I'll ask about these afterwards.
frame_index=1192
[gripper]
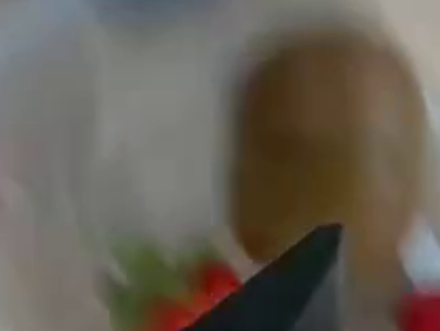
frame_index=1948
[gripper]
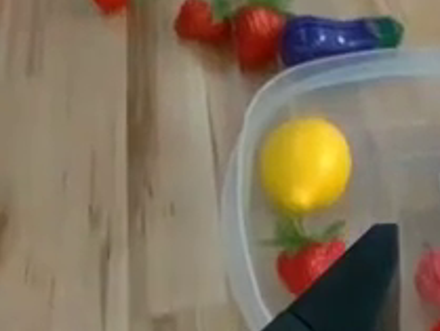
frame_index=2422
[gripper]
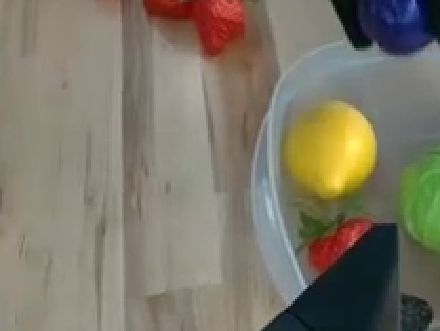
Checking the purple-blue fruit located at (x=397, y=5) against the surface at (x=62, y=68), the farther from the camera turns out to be the surface at (x=62, y=68).
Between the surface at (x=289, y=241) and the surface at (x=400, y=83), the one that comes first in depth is the surface at (x=289, y=241).
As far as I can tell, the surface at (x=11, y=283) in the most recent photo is 33.8 cm from the camera.
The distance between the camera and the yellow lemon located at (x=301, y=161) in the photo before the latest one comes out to 32.7 cm.
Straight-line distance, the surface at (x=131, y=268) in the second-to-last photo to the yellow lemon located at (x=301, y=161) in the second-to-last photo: 9.5 cm.
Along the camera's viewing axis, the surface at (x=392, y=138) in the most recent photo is 35.7 cm out.
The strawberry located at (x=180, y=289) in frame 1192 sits 20.6 cm from the camera.
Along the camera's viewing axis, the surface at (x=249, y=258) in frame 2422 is 32.9 cm out.
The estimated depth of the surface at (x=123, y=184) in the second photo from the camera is 37.7 cm.
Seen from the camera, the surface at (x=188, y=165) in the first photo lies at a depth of 20.8 cm.
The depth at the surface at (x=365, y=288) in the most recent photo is 8.0 cm.
